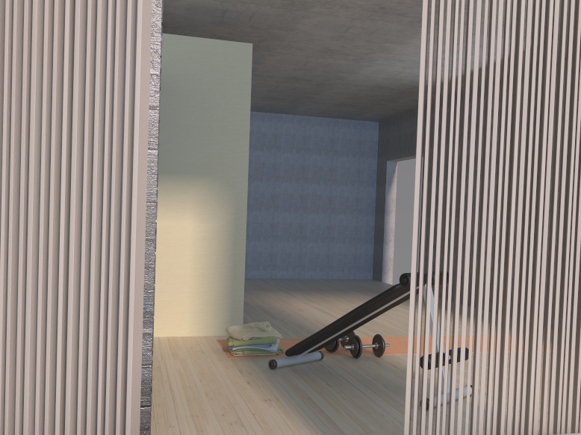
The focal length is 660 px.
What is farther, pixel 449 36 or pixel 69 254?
pixel 449 36

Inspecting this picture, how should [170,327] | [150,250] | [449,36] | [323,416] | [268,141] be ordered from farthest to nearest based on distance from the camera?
[268,141] → [170,327] → [323,416] → [150,250] → [449,36]

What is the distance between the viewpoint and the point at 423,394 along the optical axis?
2.32 m

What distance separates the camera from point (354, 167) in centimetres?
1152

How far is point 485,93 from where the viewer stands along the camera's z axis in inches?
320

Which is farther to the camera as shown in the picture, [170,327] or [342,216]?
[342,216]

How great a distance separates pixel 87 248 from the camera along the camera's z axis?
2.06 metres

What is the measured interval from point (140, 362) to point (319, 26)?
4.51m

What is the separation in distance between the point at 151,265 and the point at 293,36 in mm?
4277

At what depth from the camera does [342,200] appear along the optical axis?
11.5 metres

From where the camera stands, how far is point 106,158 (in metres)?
2.06

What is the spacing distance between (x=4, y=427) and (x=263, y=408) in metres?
1.76

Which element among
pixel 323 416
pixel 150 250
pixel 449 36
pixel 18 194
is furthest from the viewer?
pixel 323 416

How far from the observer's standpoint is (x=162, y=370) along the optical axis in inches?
173

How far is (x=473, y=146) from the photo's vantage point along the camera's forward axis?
7.72ft

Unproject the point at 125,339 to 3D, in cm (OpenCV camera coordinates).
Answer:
(-52, 38, 209)

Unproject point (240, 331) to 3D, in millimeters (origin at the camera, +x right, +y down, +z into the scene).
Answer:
(-377, 870, 5037)

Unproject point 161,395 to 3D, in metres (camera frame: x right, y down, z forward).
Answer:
(-0.73, 1.02, 3.78)

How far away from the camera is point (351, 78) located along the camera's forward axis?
8.15 m

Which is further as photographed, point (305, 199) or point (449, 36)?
point (305, 199)

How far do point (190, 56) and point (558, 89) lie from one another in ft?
12.3

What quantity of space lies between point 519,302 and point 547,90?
80 centimetres

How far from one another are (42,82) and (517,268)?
1726 millimetres
